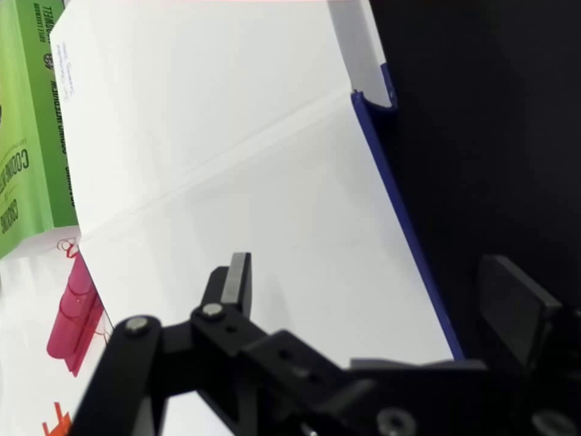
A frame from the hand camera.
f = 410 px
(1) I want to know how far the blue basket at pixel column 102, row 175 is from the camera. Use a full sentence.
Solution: I'd need a view that shows the blue basket, and this one doesn't.
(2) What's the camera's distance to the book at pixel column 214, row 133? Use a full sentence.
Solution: As far as I can tell, the book at pixel column 214, row 133 is 21.1 cm from the camera.
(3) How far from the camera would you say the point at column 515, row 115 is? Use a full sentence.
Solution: The depth of the point at column 515, row 115 is 15.6 cm.
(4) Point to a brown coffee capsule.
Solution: I don't see a brown coffee capsule.
